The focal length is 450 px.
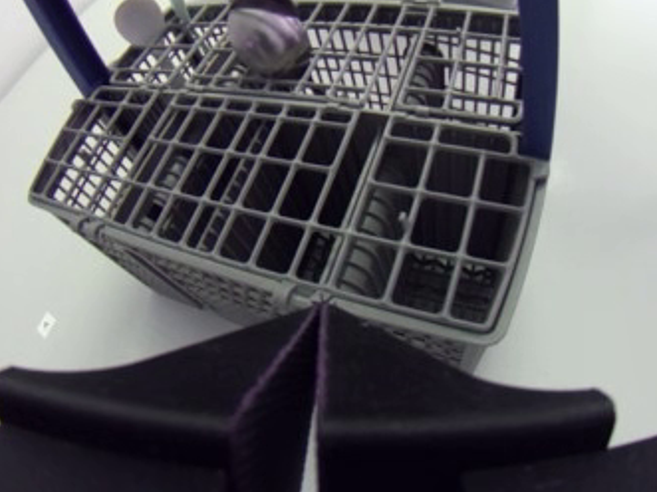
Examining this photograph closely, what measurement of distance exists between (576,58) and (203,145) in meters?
0.304

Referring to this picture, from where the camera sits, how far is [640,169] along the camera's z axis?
0.247m

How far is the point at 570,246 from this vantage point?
24.0 cm

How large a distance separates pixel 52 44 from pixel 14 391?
205mm

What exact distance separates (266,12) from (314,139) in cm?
6.3

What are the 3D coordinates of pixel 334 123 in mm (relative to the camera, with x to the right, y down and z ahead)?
(2, -44, 157)

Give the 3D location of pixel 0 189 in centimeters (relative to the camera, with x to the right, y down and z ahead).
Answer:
(-35.6, -5.0, 39.1)

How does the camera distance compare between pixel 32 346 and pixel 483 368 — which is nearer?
pixel 483 368

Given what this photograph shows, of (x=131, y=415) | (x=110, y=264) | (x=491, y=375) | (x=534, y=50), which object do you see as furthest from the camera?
(x=110, y=264)

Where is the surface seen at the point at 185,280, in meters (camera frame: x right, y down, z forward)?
(-0.068, 0.017, 0.207)

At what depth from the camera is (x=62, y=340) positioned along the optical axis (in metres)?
0.290

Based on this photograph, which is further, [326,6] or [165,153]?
[326,6]

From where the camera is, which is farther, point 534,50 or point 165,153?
point 165,153

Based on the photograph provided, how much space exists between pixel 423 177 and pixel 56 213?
162 millimetres

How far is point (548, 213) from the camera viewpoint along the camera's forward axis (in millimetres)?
252

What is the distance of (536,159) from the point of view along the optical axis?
0.135 m

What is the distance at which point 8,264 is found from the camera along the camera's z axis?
0.338 metres

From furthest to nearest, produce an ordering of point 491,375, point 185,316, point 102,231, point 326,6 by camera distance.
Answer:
1. point 185,316
2. point 491,375
3. point 326,6
4. point 102,231

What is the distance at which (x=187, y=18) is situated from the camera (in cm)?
21.9

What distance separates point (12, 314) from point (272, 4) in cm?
32.7

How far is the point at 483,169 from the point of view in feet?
0.471

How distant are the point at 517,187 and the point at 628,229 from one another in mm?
156

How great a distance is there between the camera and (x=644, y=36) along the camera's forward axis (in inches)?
11.65
